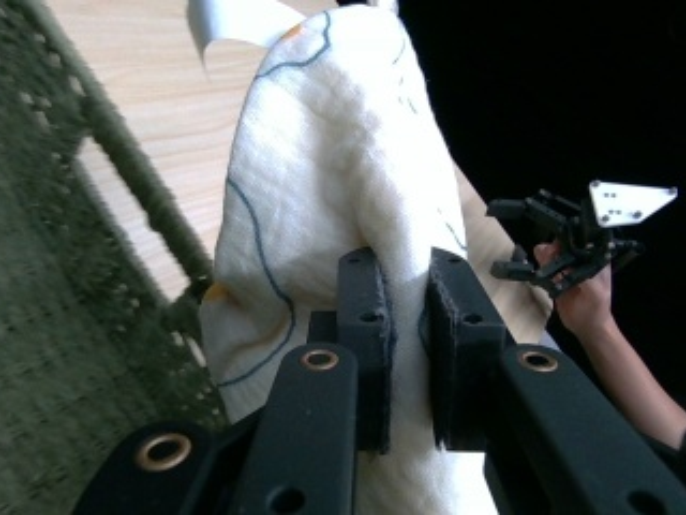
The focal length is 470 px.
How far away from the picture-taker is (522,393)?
0.064 meters

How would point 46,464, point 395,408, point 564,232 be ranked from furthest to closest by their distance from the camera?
point 564,232 → point 46,464 → point 395,408

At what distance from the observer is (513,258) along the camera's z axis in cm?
61.4

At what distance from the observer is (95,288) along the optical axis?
0.247m

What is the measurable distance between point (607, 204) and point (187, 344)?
42.6 centimetres

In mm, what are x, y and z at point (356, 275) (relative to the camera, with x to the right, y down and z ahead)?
(3, 4, 95)

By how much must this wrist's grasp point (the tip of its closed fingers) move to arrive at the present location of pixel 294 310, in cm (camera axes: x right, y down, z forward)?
(-2.6, 0.6, 1.1)

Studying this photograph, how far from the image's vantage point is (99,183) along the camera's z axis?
30.5 centimetres

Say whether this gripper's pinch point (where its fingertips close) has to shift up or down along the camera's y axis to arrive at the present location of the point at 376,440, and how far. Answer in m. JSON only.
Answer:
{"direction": "down", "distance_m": 0.025}

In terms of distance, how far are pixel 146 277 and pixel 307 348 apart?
6.43 inches

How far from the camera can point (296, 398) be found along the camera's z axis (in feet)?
0.210

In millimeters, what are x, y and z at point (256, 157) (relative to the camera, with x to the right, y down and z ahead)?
(-22, -25, 119)

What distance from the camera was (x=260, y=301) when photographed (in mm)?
128

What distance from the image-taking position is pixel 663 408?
0.540m

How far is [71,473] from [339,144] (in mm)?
210

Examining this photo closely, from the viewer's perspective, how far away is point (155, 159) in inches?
13.25

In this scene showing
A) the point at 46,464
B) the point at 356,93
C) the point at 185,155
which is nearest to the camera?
the point at 356,93

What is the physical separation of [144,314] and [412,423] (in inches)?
6.98

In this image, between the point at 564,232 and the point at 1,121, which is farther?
the point at 564,232

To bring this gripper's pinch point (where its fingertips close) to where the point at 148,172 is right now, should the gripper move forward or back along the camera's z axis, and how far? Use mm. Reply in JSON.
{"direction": "forward", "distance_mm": 71}

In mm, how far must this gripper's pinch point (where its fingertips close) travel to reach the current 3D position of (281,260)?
30

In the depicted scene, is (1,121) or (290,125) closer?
(290,125)

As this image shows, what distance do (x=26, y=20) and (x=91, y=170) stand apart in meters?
0.118

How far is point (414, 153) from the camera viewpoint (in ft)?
0.342

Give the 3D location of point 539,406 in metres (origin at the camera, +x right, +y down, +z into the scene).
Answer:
(0.026, 0.020, 0.060)

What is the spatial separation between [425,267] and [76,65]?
0.176 m
